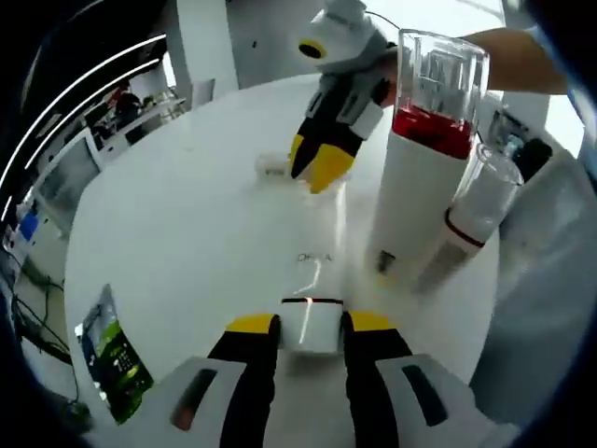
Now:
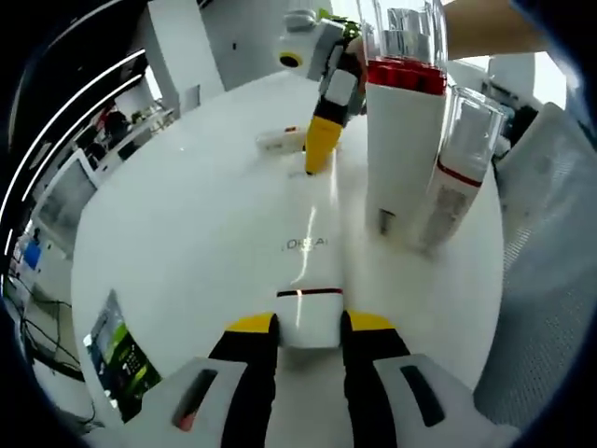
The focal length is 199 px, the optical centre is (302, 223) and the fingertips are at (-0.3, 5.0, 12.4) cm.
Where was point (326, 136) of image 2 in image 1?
[336, 166]
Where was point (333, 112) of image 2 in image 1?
[349, 142]
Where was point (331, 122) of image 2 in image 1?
[344, 153]
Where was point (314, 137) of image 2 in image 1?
[324, 165]
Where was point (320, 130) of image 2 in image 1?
[331, 158]
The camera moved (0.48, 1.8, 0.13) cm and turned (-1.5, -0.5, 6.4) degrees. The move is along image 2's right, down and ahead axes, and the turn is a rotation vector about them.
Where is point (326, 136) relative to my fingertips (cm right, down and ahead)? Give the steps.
Same point in image 1: (336, 166)
Lens distortion: too large to triangulate
Depth ~ 15.5 cm
Right of the camera ~ 2.1 cm
Down from the camera ~ -7.3 cm
Offset = (right, down, depth) - fingertips = (2.1, -7.3, 15.5) - (-0.3, 5.0, 12.4) = (2.4, -12.3, 3.1) cm
Between the fingers? no
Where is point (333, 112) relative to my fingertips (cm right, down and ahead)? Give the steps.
Same point in image 1: (349, 142)
Lens distortion: too large to triangulate
Depth ~ 14.7 cm
Right of the camera ~ 2.6 cm
Down from the camera ~ -9.4 cm
Offset = (right, down, depth) - fingertips = (2.6, -9.4, 14.7) - (-0.3, 5.0, 12.4) = (2.9, -14.4, 2.3) cm
Between the fingers? no
